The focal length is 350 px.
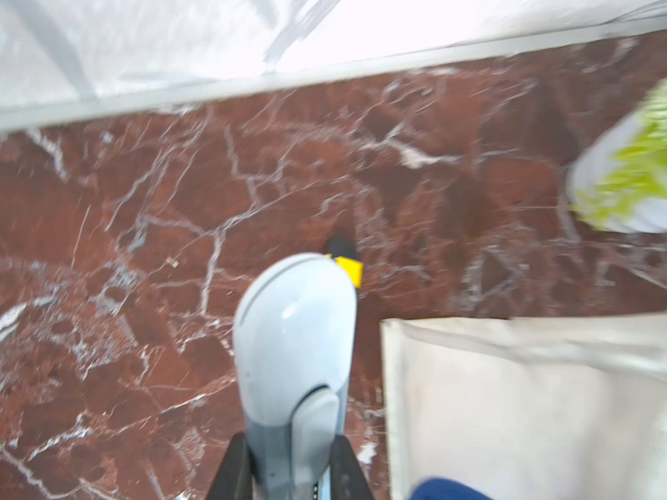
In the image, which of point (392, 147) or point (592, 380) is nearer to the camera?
point (592, 380)

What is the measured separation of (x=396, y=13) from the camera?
0.392 meters

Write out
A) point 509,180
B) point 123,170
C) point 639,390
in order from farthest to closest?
point 509,180, point 123,170, point 639,390

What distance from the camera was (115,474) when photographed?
29.0cm

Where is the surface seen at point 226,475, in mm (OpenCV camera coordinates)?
(-24, 47, 74)

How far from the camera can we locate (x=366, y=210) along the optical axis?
15.11 inches

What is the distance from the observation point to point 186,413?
1.019 ft

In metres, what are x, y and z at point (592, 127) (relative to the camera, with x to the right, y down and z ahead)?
(0.310, -0.139, 0.460)

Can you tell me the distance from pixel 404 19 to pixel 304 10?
12.2 cm

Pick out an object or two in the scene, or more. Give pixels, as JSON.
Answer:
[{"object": "art knife", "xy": [294, 335]}]

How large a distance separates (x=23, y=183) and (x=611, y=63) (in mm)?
695

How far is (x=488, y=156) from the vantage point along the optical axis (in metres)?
0.425

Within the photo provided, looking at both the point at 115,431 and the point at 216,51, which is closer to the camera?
the point at 115,431

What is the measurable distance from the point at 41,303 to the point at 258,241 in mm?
211

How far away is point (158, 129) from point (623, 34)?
0.600m

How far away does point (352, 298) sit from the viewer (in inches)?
2.89

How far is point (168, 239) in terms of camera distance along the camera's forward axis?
13.24 inches

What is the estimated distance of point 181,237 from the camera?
339 mm
